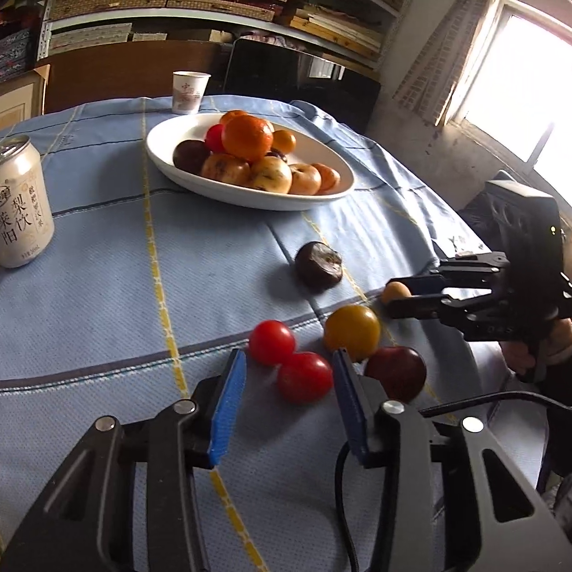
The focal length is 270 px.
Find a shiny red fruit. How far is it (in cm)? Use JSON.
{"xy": [304, 380], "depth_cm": 13.3}
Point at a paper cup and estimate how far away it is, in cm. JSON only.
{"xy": [188, 84], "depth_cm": 36.0}
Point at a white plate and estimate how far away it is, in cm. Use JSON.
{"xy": [162, 140], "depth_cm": 25.7}
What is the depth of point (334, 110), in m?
1.320
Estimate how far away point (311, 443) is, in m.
0.134
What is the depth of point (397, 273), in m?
0.267
